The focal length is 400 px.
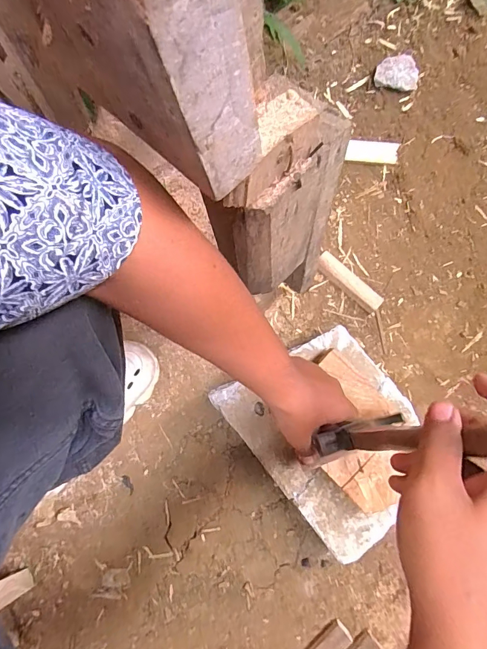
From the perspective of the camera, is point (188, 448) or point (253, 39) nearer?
point (253, 39)

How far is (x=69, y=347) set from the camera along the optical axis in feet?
0.79

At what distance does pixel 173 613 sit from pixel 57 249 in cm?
58.8

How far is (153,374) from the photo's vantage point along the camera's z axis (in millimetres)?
605

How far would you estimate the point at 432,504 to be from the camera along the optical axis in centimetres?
20.7

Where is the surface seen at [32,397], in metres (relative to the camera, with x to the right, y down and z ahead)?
(-0.123, 0.043, 0.233)

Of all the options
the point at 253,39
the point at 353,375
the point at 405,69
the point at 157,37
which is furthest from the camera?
the point at 405,69

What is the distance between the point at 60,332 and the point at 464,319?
62.3 centimetres

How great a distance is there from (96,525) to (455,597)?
0.53 m

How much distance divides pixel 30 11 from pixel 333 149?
335 mm

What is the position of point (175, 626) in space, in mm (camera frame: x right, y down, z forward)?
(-95, 421, 559)

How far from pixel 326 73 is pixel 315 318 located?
47.5 centimetres

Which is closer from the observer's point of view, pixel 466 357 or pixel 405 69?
pixel 466 357

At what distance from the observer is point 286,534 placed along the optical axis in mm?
581

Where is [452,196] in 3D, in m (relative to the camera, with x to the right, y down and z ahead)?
(0.360, -0.220, 0.690)

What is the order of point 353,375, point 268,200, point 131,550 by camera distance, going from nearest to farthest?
point 268,200 → point 353,375 → point 131,550

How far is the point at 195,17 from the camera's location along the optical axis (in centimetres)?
14.2

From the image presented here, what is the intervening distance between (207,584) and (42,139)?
23.60 inches

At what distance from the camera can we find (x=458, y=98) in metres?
0.73

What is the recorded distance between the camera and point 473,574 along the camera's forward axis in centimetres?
18.6

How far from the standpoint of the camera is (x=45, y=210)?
0.547 ft

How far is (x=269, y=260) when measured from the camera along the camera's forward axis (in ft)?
1.25
